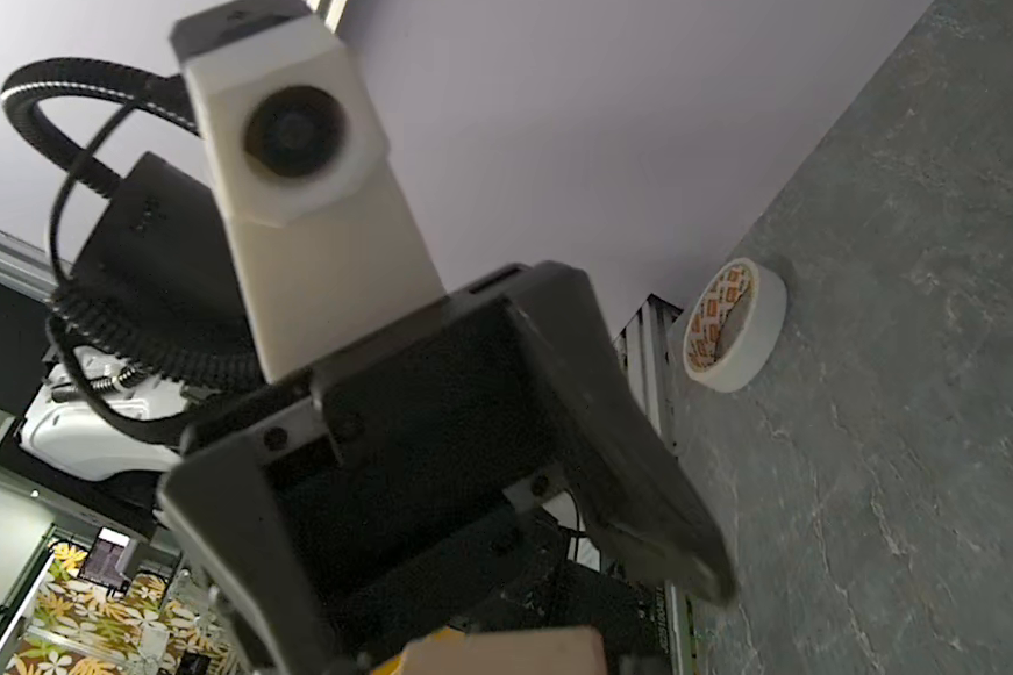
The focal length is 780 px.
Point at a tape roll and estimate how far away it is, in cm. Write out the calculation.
Pixel: (732, 328)
Endpoints: (703, 385), (763, 265)
Apparent size = √((763 − 703)² + (385 − 265)²) = 134 px
Real size ≈ 9.1 cm
Depth = focal length × real size ÷ apparent size = 780 × 9.1 ÷ 134 = 53.0 cm
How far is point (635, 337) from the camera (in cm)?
76.3
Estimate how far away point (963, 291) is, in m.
0.399
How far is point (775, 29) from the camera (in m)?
0.604
